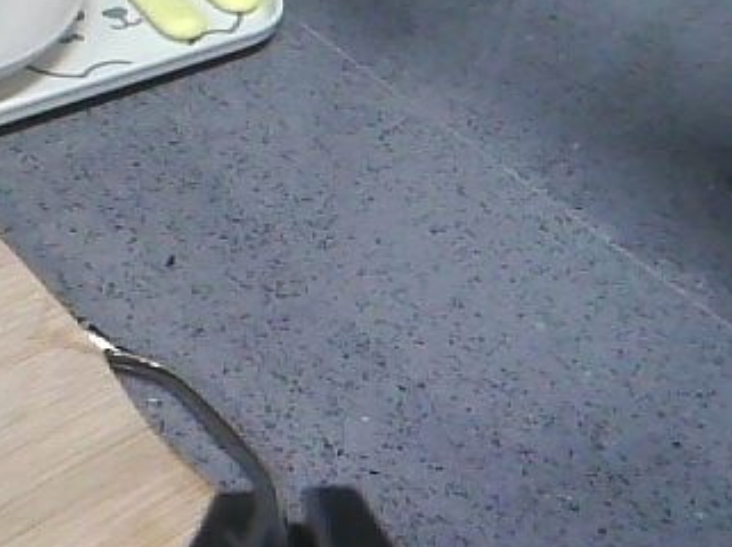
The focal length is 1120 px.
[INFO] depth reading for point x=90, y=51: 19 in
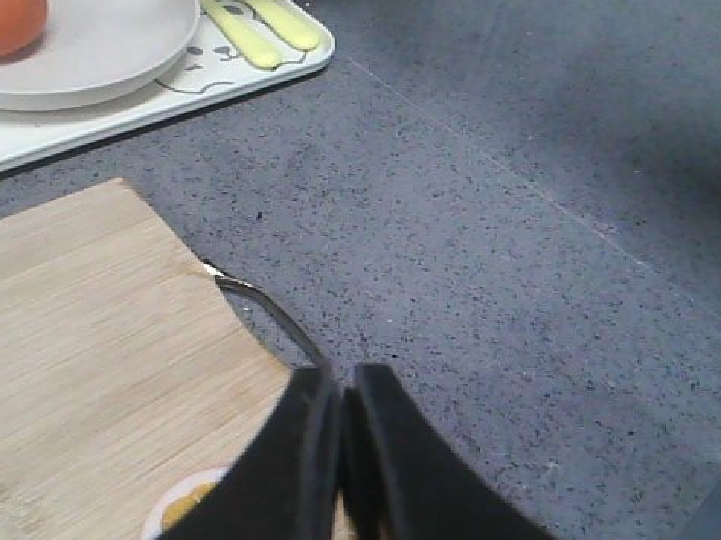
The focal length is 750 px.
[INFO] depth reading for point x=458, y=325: 15 in
